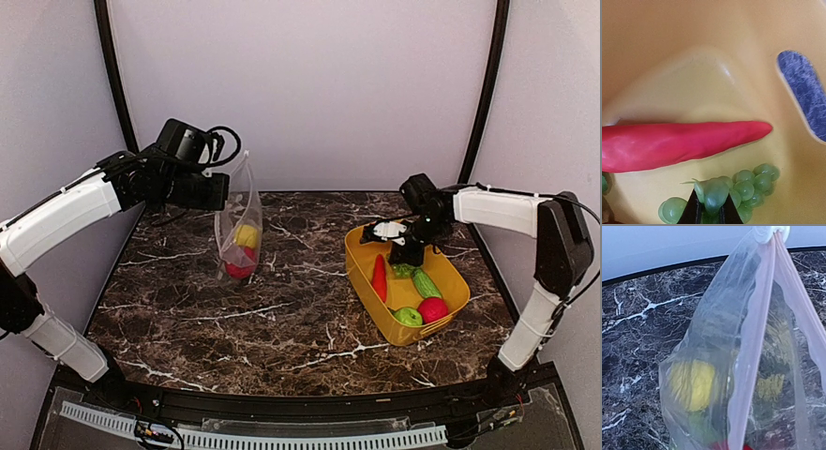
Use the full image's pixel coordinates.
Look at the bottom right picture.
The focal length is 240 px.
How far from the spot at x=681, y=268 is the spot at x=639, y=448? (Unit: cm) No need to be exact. About 37 cm
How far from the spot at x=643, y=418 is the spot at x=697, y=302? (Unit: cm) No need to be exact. About 24 cm
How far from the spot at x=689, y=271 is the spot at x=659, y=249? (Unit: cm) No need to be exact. About 8 cm
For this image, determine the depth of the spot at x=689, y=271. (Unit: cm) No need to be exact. About 51 cm
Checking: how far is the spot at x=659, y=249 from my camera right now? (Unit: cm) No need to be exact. About 49 cm
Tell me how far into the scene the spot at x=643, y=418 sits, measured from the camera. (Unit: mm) About 362 mm
